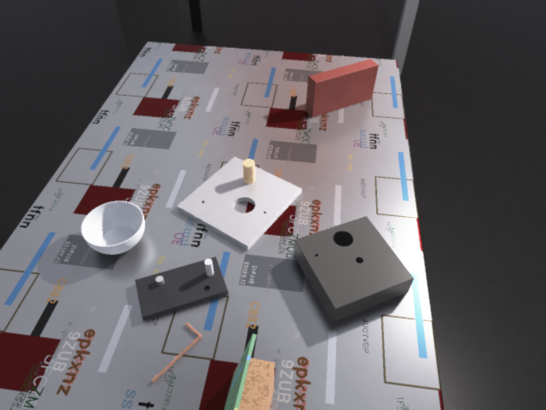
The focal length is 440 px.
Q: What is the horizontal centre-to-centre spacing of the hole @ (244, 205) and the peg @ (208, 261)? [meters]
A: ~0.14 m
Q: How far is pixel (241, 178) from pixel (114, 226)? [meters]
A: ~0.22 m
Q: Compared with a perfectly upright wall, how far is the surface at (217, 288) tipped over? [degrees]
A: ~89 deg
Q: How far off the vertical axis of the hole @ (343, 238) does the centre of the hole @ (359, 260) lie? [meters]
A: ~0.04 m
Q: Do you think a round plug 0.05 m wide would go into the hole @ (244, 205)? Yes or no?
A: No
